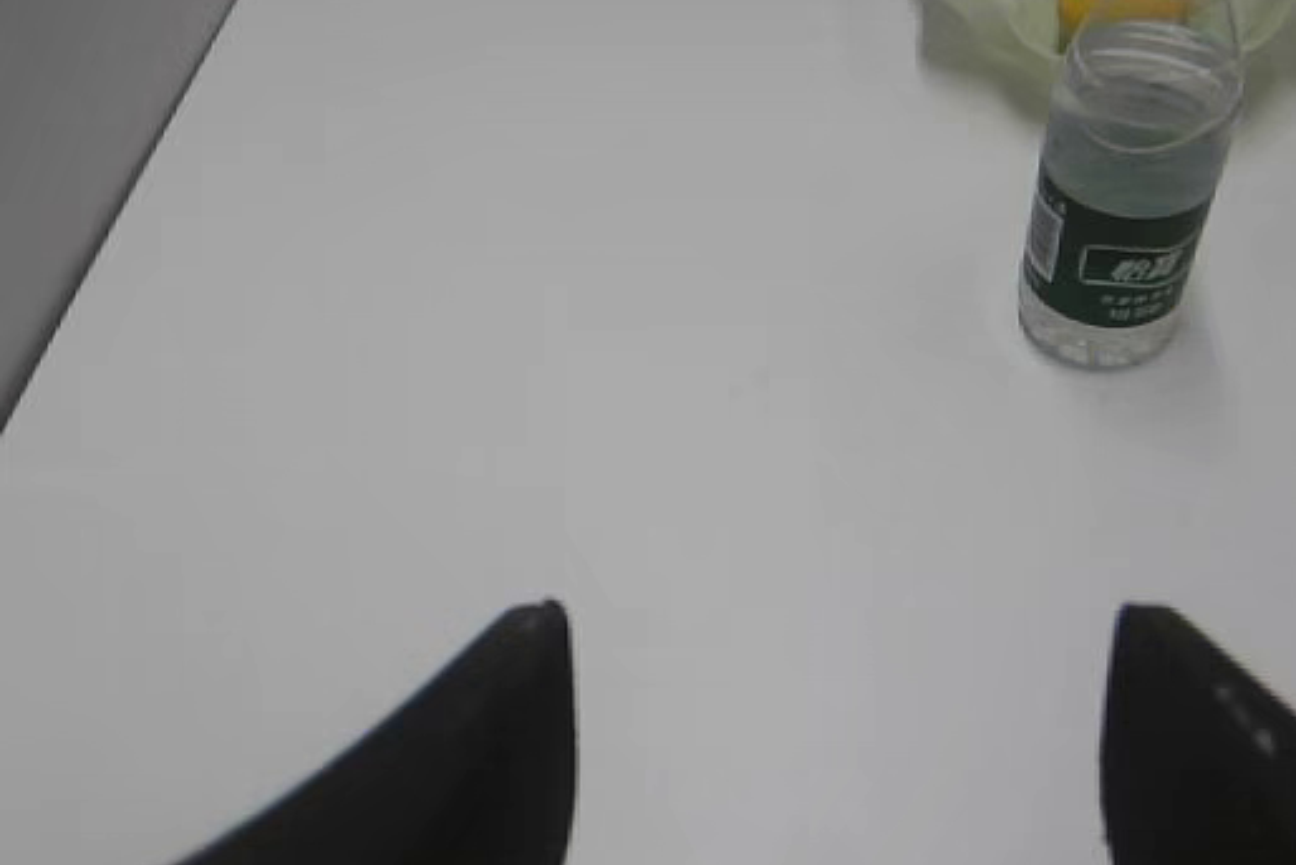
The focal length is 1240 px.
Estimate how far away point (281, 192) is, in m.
0.526
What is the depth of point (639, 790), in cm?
34.9
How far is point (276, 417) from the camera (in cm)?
44.4
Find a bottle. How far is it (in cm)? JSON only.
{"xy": [1151, 79], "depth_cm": 36.4}
